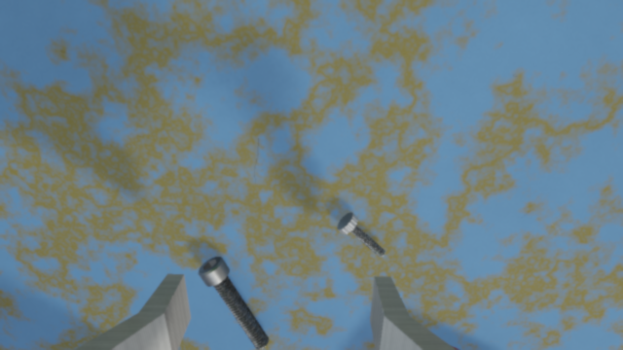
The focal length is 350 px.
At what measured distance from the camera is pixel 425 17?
12.0cm

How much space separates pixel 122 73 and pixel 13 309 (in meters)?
0.148

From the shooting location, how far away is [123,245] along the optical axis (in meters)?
0.164

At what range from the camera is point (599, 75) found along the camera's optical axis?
12.4 centimetres

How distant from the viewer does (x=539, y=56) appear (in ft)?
0.403

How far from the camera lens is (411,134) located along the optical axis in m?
0.136

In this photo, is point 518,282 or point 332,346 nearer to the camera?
point 518,282

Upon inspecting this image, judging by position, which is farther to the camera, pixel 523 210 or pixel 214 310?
pixel 214 310

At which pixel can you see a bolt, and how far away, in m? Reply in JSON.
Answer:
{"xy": [349, 226], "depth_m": 0.143}

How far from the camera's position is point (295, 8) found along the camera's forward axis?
121 millimetres

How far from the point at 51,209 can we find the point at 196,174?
0.071m

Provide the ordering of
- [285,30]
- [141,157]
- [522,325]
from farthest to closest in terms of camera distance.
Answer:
[522,325]
[141,157]
[285,30]

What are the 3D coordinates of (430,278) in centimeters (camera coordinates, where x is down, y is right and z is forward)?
(4.8, 5.5, 16.3)

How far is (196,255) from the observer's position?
16.4cm

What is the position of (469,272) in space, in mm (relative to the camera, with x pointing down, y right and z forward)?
(45, 72, 160)

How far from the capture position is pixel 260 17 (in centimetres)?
12.2

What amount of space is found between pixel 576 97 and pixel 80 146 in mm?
194

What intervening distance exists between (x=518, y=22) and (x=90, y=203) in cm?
18.4
